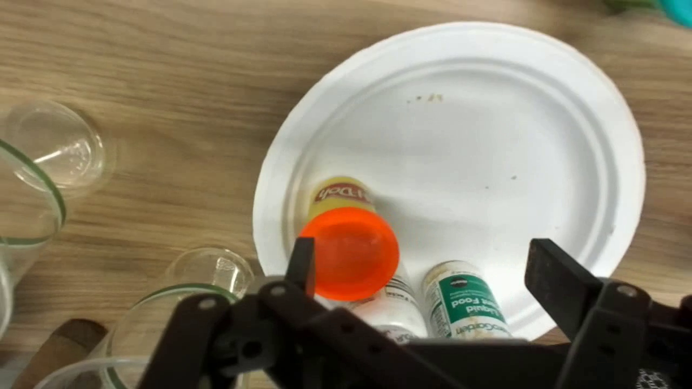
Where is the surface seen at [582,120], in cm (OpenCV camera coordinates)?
(12.2, -4.0, 20.6)

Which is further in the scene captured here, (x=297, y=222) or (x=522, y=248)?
(x=522, y=248)

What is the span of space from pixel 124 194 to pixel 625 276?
32.8 centimetres

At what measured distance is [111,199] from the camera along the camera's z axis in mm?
234

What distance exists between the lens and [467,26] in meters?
0.182

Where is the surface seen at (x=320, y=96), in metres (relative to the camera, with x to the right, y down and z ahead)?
(-0.013, -0.049, 0.192)

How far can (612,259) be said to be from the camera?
23.8cm

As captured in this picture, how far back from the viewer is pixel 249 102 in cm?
21.1

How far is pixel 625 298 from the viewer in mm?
111

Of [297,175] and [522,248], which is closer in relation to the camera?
[297,175]

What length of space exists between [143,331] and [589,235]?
24.7 cm

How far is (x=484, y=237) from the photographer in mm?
252

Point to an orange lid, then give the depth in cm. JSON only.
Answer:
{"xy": [348, 254], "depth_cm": 19.1}

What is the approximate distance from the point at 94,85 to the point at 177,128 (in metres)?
0.044

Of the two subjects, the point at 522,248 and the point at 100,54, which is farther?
the point at 522,248

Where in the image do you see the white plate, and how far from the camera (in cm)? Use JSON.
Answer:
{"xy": [476, 146], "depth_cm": 22.5}

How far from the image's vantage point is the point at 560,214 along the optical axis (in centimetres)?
24.5

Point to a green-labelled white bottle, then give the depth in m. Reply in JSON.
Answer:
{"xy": [467, 302], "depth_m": 0.224}

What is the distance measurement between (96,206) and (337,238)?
15.3cm

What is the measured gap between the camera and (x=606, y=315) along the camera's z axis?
9.6cm
